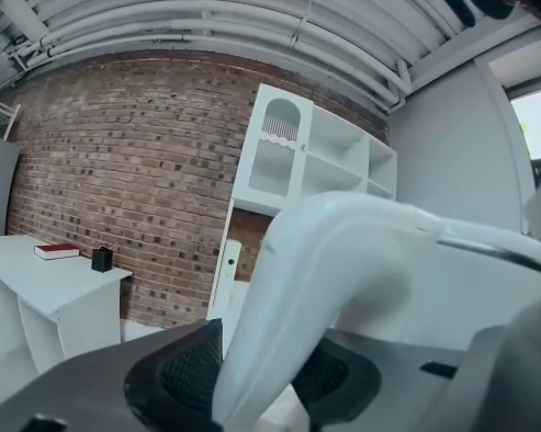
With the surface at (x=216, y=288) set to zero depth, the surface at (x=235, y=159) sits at 393 millimeters.
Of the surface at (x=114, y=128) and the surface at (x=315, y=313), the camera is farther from the surface at (x=114, y=128).
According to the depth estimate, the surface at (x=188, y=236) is 939 millimeters from the camera.
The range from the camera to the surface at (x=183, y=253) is 923 millimeters.
